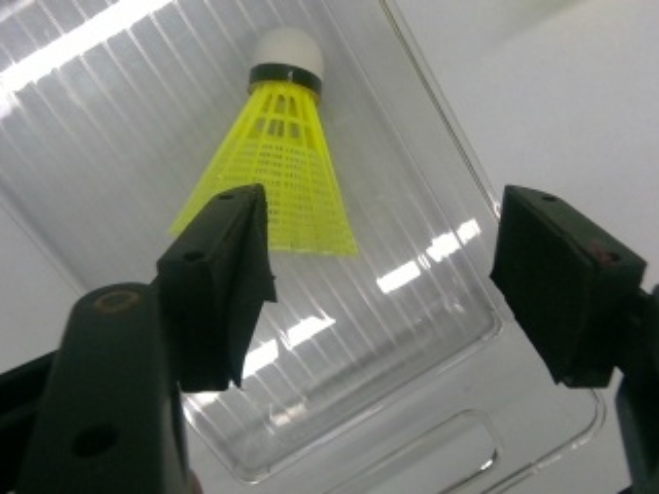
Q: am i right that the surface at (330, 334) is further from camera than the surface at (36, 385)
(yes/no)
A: Yes
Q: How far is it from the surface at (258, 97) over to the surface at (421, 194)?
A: 0.081 metres
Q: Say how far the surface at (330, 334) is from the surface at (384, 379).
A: 0.036 metres
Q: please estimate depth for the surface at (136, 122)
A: 0.183 metres
